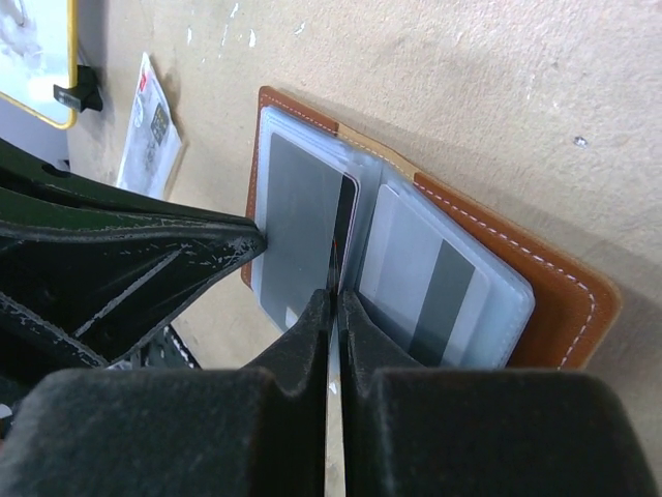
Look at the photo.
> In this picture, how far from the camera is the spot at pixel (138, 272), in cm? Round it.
15 centimeters
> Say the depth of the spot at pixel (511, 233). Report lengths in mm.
104 millimeters
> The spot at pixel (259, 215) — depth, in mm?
184 millimeters
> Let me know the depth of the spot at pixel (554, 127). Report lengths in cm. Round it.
10 centimeters
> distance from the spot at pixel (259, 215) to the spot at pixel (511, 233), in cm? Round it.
11 centimeters
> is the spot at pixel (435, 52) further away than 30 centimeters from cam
no
